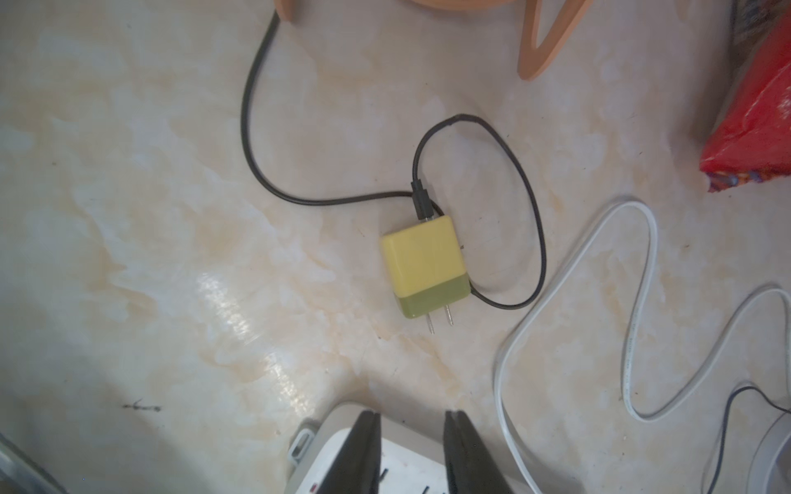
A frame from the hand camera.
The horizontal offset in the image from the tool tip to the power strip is 1 centimeter to the right.
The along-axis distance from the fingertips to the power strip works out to 4 centimeters.
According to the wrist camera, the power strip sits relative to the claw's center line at 10 centimeters down.
